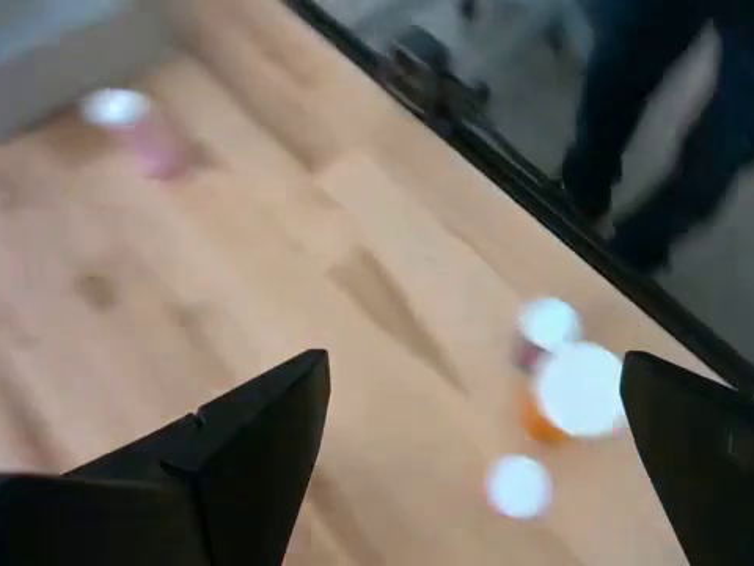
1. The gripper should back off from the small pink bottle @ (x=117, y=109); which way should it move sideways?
Right.
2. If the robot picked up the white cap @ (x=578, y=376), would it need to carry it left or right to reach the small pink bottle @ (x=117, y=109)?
Left.
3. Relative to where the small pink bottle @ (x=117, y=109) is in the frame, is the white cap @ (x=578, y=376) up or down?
Down.
